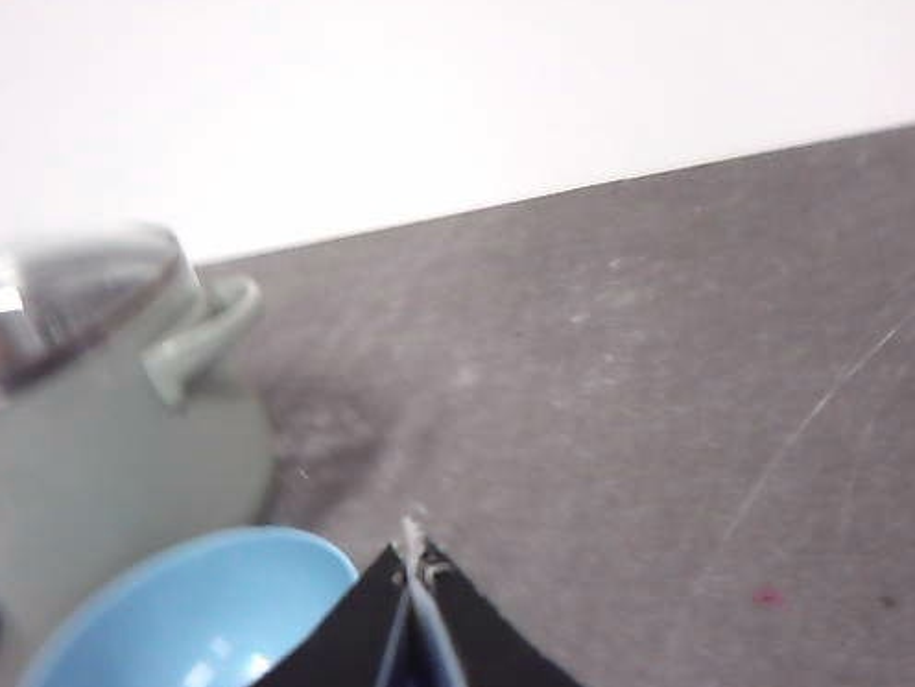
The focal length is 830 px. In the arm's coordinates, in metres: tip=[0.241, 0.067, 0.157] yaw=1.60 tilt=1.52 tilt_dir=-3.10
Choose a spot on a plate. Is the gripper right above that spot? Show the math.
Plate: pixel (179, 636)
Going straight down, the gripper lands: below the picture
Offset right in the picture ≈ -0.123 m
Offset up in the picture ≈ 0.147 m
Picture right, in the arm's axes = (cos(yaw), sin(yaw)) = (cos(1.60), sin(1.60)) = (-0.029, 1.000)
Picture up, in the arm's axes = (-sin(yaw), cos(yaw)) = (-1.000, -0.029)
Move = offset right × picture right + offset up × picture up = -0.123 × (-0.029, 1.000) + 0.147 × (-1.000, -0.029) = (-0.143, -0.127) m
New position = tip + move = (0.241, 0.067) + (-0.143, -0.127) = (0.098, -0.060) m
Length of the move = √((-0.143)² + (-0.127)²) = 0.191 m
Lined up (within 0.02 m)? 0.191 ≥ 0.02, so no
